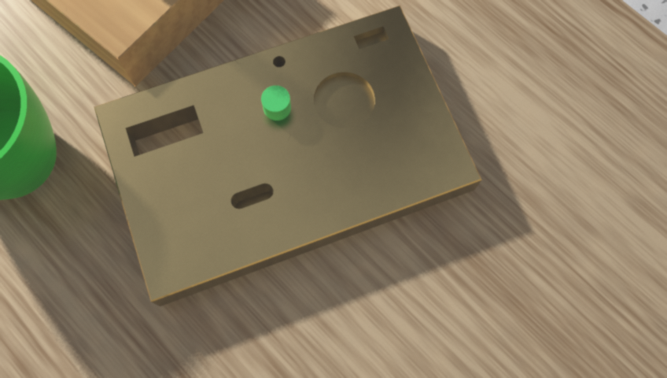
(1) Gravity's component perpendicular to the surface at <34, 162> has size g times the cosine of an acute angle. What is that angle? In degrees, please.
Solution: 82
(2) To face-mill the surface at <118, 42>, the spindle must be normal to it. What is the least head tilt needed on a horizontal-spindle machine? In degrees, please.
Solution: 90
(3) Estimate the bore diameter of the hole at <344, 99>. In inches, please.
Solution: 1.0
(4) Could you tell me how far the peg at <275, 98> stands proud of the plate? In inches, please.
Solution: 0.4
